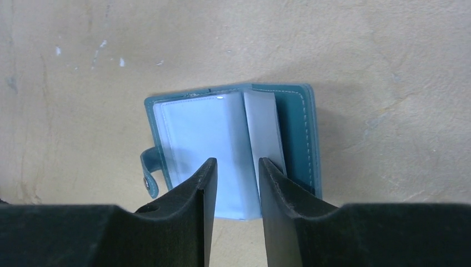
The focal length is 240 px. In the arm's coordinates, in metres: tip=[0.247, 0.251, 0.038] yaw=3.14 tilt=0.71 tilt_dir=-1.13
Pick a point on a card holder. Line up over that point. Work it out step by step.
Card holder: at (236, 123)
Spot straight below the gripper: (239, 160)
Gap right in the picture ≈ -0.001 m
Gap up in the picture ≈ 0.024 m
Picture right, in the arm's axes = (cos(yaw), sin(yaw)) = (cos(3.14), sin(3.14)) = (-1.000, 0.002)
Picture up, in the arm's axes = (-sin(yaw), cos(yaw)) = (-0.002, -1.000)
Move = gap right × picture right + gap up × picture up = -0.001 × (-1.000, 0.002) + 0.024 × (-0.002, -1.000) = (0.001, -0.024) m
Goal = tip + move = (0.247, 0.251) + (0.001, -0.024) = (0.248, 0.227) m
Distance to move = √(0.001² + (-0.024)²) = 0.024 m
Lined up before the move (within 0.02 m)? 0.024 ≥ 0.02, so no
